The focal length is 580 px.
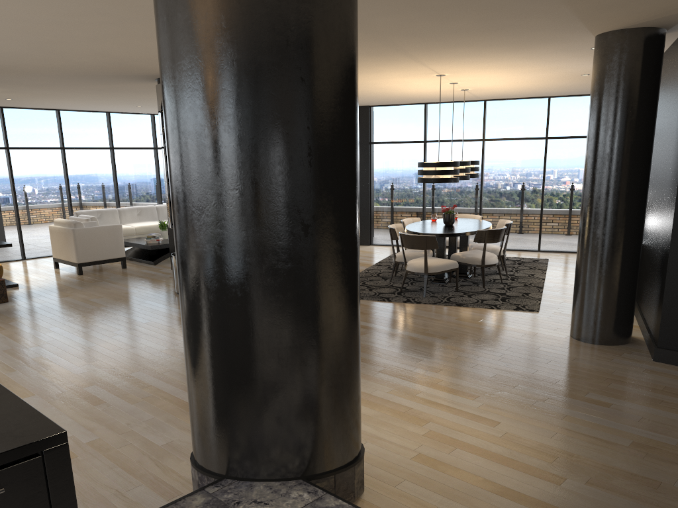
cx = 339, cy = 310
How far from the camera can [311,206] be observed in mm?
2558

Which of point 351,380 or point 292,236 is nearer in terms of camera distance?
point 292,236

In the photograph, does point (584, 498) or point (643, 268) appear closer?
point (584, 498)

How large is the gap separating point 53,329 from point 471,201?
7744 mm

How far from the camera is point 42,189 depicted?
36.3 ft

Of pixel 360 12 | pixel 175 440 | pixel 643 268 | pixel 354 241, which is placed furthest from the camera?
pixel 643 268

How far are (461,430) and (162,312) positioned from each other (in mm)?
4344

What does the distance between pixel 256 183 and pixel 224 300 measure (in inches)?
21.5

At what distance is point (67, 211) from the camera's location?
11.5 m

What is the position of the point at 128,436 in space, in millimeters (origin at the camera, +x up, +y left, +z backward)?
(-828, 1370, -3810)

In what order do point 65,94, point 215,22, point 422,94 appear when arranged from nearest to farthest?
point 215,22 → point 65,94 → point 422,94

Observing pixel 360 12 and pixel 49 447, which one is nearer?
pixel 49 447

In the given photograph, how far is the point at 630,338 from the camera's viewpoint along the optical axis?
5532 millimetres

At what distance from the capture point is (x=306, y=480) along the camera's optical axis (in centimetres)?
283

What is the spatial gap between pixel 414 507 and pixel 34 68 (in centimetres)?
612

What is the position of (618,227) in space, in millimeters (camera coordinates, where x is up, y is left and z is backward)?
(735, -2478, -5189)

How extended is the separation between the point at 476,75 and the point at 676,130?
10.1 feet

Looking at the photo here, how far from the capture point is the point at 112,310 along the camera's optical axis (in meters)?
7.09

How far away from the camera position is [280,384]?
8.93 ft

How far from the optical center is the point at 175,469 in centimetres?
340

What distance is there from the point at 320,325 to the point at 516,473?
4.89ft

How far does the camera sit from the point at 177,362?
17.1 feet

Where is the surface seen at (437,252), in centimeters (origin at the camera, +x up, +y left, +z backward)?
(80, -138, -813)
